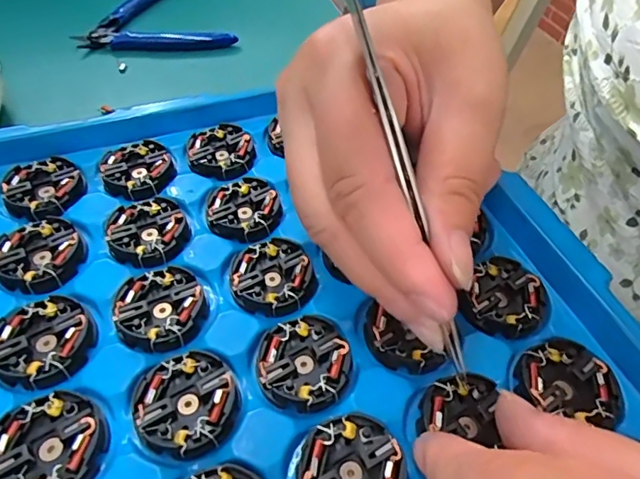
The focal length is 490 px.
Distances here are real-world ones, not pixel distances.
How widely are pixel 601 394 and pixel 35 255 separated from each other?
21.1 cm

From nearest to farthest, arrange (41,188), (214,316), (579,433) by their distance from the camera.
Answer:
(579,433), (214,316), (41,188)

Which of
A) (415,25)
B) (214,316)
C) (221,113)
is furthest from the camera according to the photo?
(221,113)

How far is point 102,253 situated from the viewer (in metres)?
0.196

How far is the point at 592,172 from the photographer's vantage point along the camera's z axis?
0.216 metres

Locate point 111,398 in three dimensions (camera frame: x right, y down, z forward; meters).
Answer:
(-0.066, 0.051, 0.159)

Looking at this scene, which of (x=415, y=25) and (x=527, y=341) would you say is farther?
(x=527, y=341)

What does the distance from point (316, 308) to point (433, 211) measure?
0.208 feet

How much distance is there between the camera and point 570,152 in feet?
0.802

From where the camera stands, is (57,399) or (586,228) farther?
(586,228)

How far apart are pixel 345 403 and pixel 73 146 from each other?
17.0cm

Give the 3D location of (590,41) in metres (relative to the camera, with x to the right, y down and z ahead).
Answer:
(0.098, -0.072, 0.175)

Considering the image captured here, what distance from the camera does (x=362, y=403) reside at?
159 mm

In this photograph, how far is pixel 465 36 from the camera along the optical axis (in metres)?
0.154

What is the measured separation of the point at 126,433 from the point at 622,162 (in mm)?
201

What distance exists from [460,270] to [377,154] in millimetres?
39

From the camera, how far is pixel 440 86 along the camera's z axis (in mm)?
149

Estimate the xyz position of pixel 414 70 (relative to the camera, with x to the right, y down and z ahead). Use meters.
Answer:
(0.028, -0.050, 0.144)

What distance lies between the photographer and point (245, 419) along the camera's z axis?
15.5 centimetres

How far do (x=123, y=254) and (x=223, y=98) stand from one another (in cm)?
9.4

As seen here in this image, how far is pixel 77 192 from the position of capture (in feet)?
0.699

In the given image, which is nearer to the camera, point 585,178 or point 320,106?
point 320,106

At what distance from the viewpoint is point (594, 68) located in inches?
6.81
